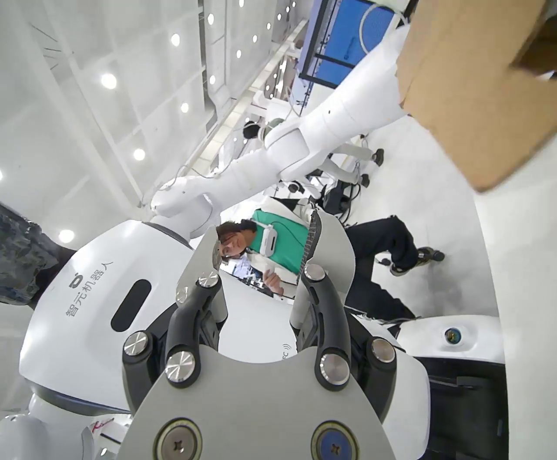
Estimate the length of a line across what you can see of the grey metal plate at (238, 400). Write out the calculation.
Physical size: about 6.1 cm
Edges: (143, 402), (368, 402)
Size in the image = 368 - 143 = 225 px
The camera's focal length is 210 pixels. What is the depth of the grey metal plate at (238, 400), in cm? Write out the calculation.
Depth = focal length * physical size / size in the image = 210 * 6.1 / 225 = 5.7 cm
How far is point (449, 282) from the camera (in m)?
0.986
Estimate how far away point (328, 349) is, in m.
0.064
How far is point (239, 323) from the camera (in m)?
0.317
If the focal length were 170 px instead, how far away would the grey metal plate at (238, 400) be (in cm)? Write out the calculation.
Depth = focal length * physical size / size in the image = 170 * 6.1 / 225 = 4.6 cm
